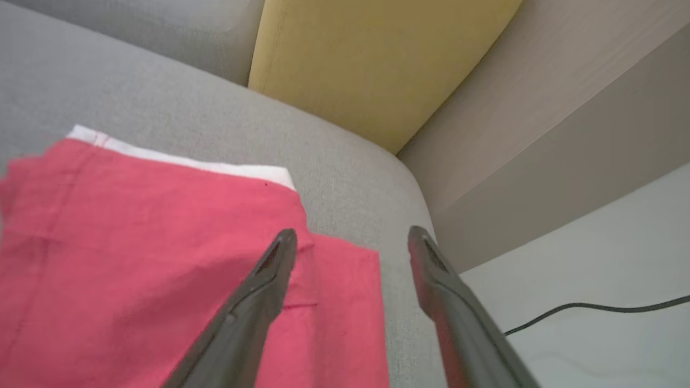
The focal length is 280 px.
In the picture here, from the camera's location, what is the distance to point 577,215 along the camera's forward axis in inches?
18.22

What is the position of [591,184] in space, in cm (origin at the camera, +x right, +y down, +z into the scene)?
(36.2, -1.5, 39.4)

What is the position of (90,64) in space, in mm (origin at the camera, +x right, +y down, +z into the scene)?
(-247, -126, 268)

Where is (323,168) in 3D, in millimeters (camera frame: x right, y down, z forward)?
(-26, -30, 341)

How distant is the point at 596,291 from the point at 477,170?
289 mm

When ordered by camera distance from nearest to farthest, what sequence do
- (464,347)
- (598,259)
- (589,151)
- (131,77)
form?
(464,347) < (131,77) < (589,151) < (598,259)

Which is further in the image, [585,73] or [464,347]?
[585,73]

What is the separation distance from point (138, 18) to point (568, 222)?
755 millimetres

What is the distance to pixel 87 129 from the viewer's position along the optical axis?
22.1 cm

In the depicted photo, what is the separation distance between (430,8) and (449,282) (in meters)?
0.38

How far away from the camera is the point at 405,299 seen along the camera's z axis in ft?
0.93

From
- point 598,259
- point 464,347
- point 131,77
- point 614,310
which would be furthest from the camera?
point 598,259

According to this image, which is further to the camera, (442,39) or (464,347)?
(442,39)

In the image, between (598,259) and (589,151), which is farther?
(598,259)

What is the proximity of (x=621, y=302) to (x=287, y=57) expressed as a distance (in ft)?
2.00

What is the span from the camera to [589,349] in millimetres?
405

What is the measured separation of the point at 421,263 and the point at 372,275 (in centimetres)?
17.0

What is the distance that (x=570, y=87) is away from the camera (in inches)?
11.93

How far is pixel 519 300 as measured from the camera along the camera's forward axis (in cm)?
51.9

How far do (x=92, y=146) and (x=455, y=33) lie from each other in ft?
1.36

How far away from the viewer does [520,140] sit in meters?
0.34

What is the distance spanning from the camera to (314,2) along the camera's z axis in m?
0.35

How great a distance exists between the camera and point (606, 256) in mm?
419
